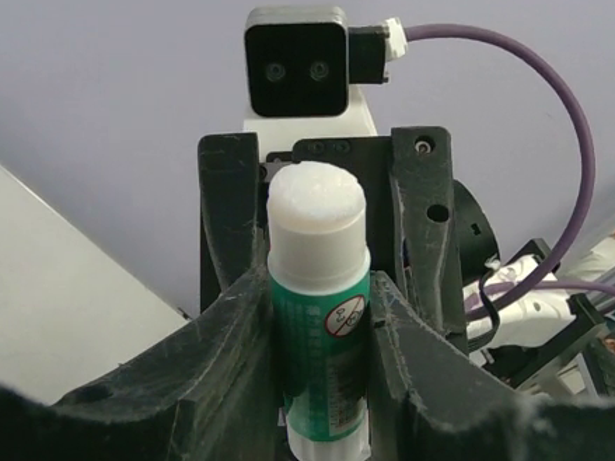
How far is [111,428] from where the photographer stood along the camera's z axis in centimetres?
4.5

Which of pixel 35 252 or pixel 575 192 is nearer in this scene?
pixel 35 252

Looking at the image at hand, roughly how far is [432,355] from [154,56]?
734 millimetres

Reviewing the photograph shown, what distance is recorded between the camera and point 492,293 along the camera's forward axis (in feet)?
1.447

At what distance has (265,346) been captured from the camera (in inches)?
4.57

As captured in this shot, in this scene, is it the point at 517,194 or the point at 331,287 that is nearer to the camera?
the point at 331,287

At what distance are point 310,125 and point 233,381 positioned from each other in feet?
0.595

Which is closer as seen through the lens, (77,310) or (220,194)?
(220,194)

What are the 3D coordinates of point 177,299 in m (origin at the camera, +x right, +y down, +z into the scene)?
(-0.187, 0.099, 0.892)

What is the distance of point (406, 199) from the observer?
8.22 inches

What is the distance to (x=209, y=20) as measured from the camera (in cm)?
73.7

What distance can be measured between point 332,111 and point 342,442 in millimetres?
156

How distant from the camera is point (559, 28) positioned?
2.495 feet

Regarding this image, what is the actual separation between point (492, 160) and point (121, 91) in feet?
1.659

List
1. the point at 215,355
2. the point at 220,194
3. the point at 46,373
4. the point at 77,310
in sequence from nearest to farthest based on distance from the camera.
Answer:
the point at 215,355 < the point at 220,194 < the point at 46,373 < the point at 77,310

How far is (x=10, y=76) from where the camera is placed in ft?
2.515

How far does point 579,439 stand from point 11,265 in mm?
723

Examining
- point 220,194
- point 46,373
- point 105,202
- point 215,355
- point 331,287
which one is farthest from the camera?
point 105,202

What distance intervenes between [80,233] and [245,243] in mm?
653

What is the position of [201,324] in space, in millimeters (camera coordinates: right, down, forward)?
(-18, 16, 105)

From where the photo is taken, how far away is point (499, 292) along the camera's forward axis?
44.4cm

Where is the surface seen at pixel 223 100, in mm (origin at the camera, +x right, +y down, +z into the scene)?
(-106, -166, 776)

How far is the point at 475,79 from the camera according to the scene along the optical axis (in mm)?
791
